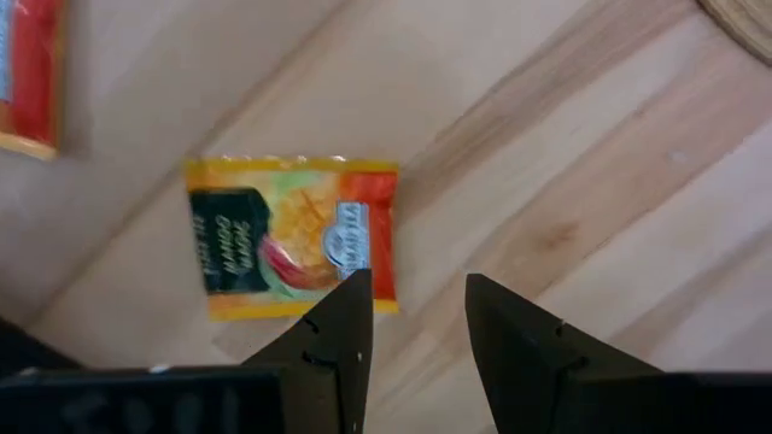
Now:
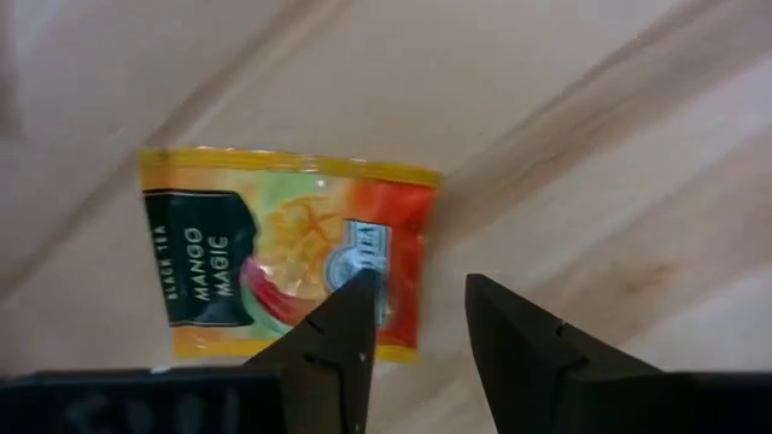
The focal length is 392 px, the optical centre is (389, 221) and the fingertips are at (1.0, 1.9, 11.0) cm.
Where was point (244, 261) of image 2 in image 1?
[261, 239]
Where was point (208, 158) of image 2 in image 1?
[232, 165]
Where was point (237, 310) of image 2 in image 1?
[256, 279]
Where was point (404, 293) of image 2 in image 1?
[382, 255]
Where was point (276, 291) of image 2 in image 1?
[286, 261]
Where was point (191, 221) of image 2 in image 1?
[221, 211]
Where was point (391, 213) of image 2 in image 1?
[367, 195]
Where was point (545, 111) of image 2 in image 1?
[465, 116]
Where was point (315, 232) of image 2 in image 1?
[312, 213]
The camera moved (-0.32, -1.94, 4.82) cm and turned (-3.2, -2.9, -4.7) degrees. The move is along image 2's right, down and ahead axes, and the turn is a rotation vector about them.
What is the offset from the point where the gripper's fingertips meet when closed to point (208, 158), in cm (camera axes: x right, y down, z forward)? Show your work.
Match in image 1: (232, 165)
Lens distortion: small
With the camera's turn undone = (232, 165) rotated by (3.2, 2.9, 4.7) degrees = (259, 132)
Parallax in x = 259 - 208 = 51 px
Pixels from centre = 259 - 389 = -130 px
Depth = (focal length * move right - pixels from centre * move ahead) / parallax = (392 * (-0.32) - (-130) * 4.82) / 51 = (-125.44 - (-626.6)) / 51 = 501.16 / 51 = 9.8 cm
Right of the camera = (x - centre x) * depth / focal length = (208 - 389) * 9.8 / 392 = -4.5 cm
Down from the camera = (y - centre y) * depth / focal length = (158 - 221) * 9.8 / 392 = -1.6 cm
From the fingertips = (right, down, depth) - fingertips = (-4.5, -1.6, 9.8) - (1.0, 1.9, 11.0) = (-5.5, -3.5, -1.2) cm
Is that point where the fingertips would close? no
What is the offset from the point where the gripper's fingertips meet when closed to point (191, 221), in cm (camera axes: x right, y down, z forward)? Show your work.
Match in image 1: (221, 211)
Lens distortion: small
With the camera's turn undone = (221, 211) rotated by (3.2, 2.9, 4.7) degrees = (246, 177)
Parallax in x = 246 - 191 = 55 px
Pixels from centre = 246 - 389 = -143 px
Depth = (focal length * move right - pixels from centre * move ahead) / parallax = (392 * (-0.32) - (-143) * 4.82) / 55 = (-125.44 - (-689.26)) / 55 = 563.82 / 55 = 10.3 cm
Right of the camera = (x - centre x) * depth / focal length = (191 - 389) * 10.3 / 392 = -5.2 cm
Down from the camera = (y - centre y) * depth / focal length = (221 - 221) * 10.3 / 392 = 0.0 cm
From the fingertips = (right, down, depth) - fingertips = (-5.2, 0.0, 10.3) - (1.0, 1.9, 11.0) = (-6.2, -1.9, -0.7) cm
Is that point where the fingertips would close? no
